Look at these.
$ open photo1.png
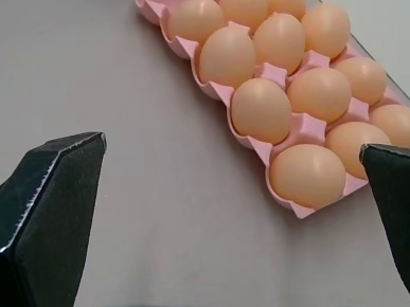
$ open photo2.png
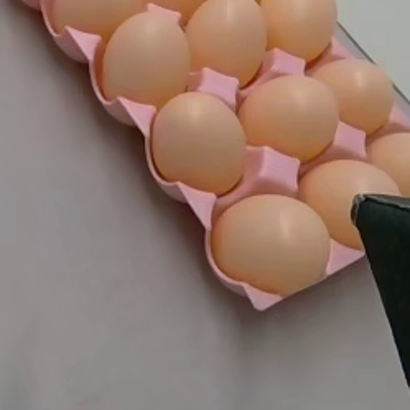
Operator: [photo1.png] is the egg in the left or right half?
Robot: right
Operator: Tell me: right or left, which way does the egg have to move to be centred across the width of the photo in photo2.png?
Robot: left
